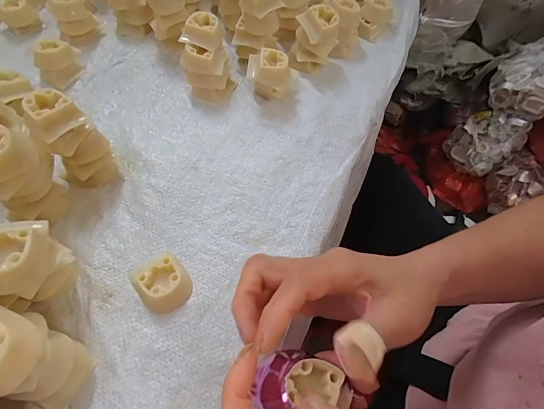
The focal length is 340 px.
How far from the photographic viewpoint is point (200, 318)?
26.1 cm

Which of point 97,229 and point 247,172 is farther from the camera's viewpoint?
point 247,172

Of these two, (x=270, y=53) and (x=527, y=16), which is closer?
(x=270, y=53)

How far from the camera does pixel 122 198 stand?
1.024 ft

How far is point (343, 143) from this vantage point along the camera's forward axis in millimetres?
357

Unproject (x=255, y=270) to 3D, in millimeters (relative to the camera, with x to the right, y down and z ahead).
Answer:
(-10, 40, 206)

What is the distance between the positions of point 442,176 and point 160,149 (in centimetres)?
114.4

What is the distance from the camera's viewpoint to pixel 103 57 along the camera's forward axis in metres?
0.416

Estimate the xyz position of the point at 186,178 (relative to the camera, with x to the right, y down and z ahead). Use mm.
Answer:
(-82, -25, 328)

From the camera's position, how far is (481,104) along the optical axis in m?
1.175

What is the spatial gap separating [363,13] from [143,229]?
0.381 meters

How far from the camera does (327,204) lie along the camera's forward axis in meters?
0.318

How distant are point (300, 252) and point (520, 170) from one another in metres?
1.052

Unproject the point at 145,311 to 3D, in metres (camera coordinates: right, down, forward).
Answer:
(-0.098, 0.082, 0.264)

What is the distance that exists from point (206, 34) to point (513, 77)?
1.040m

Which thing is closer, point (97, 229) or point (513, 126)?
point (97, 229)

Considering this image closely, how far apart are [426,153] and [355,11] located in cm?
95.6

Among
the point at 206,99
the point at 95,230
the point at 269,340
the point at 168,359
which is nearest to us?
the point at 269,340

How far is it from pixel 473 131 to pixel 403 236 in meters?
0.389

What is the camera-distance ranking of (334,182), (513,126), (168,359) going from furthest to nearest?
(513,126)
(334,182)
(168,359)

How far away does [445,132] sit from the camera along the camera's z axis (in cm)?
122.3

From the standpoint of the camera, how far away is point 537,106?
97.0 cm

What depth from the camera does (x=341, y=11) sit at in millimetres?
398
